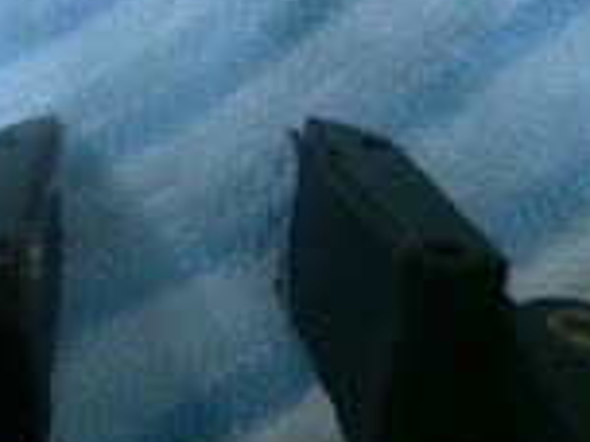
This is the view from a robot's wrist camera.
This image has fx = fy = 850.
Tell me how far into the scene the spot at (413,13) sits, measured from the camera. Use metres.
=> Around 0.115 m
Depth check: is the spot at (409,300) in front of the spot at (370,94) from the camera's point of view? Reply YES or NO.
=> YES
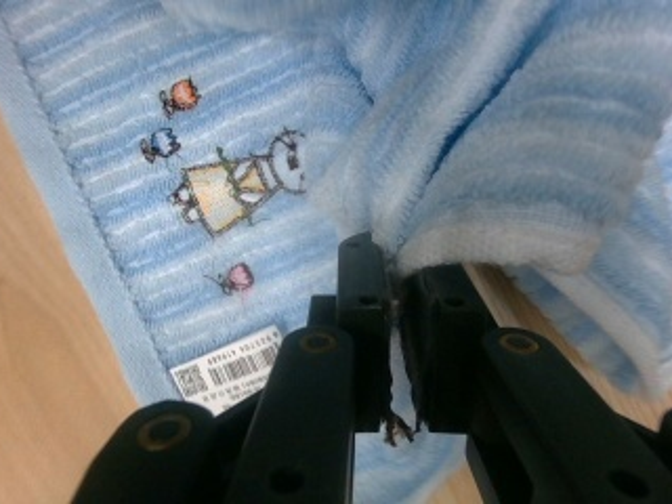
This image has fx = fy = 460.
Tell me how far into the scene the spot at (343,61) sits, measured from the camera. Use metres.
=> Around 0.138 m
Depth check: is the spot at (299,51) in front of the spot at (492,206) from the camera's point of view? Reply YES or NO.
=> NO
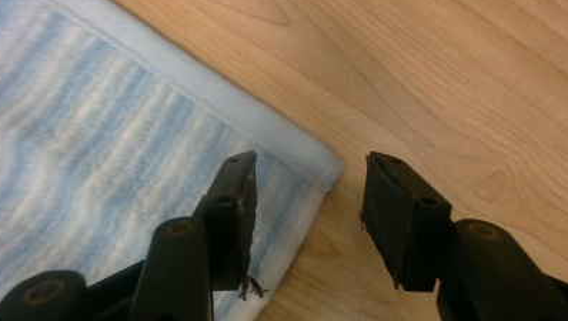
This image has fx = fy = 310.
Tell me how far into the scene the spot at (455,200) sits, measured from the camera. Use metres.
=> Around 0.129 m
Depth check: is the spot at (336,100) in front of the spot at (457,261) from the camera's point of view? Reply YES or NO.
=> NO
